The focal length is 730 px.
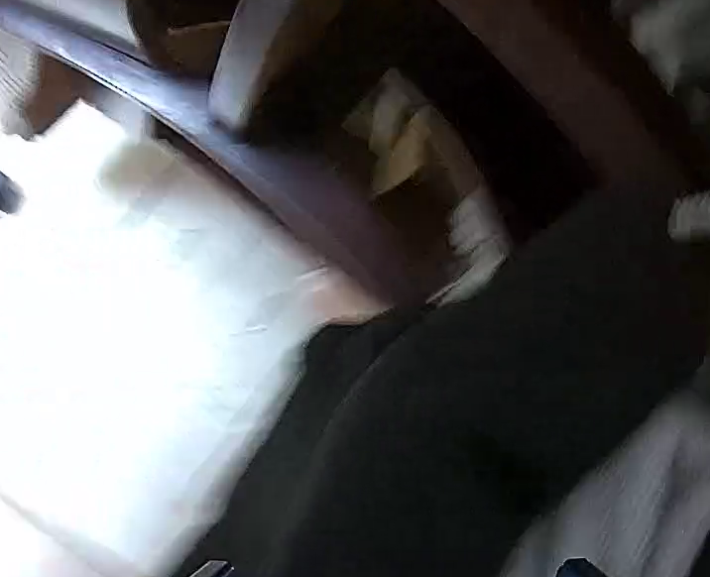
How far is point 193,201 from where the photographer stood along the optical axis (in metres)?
1.399

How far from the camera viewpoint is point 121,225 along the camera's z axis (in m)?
1.354

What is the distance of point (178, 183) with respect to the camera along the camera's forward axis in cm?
139.3

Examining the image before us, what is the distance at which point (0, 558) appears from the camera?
1.232 metres

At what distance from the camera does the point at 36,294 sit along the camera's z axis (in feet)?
4.245

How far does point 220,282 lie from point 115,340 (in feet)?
0.750

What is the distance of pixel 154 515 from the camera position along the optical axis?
132.4cm

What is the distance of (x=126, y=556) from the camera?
51.02 inches

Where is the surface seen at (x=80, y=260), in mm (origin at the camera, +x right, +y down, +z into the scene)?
(-511, -65, 1325)

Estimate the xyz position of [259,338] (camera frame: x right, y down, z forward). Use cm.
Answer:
(-18.4, 9.4, 142.2)

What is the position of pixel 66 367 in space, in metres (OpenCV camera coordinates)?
(-0.537, 0.132, 1.304)

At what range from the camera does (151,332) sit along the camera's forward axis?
1.360 meters

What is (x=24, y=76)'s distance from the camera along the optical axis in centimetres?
77.2

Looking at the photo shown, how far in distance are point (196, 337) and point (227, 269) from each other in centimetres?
14.3
